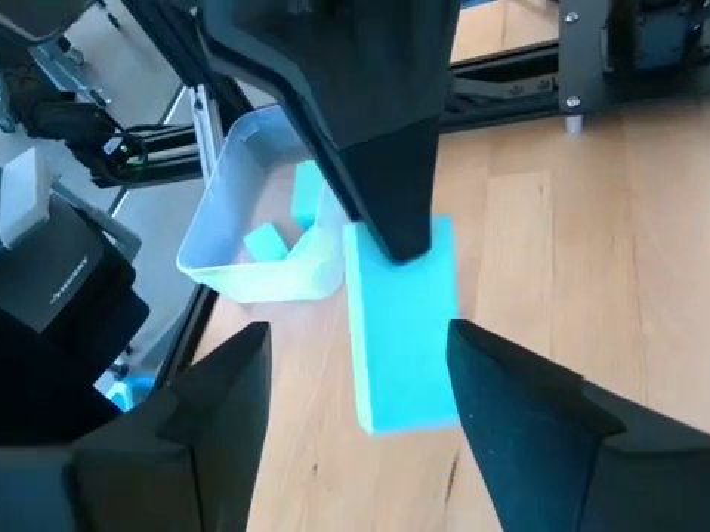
Measured from the camera, the spot at [361, 169] is 0.123m away.
Measured from the camera, the spot at [445, 393] is 0.144m away.
Measured from the camera, the spot at [339, 430] is 0.320m away.
Measured from the camera, the spot at [400, 27] is 0.113m away.
Measured from the camera, the spot at [653, 37] is 0.339m away.
Measured from the camera, the spot at [698, 275] is 0.293m away.
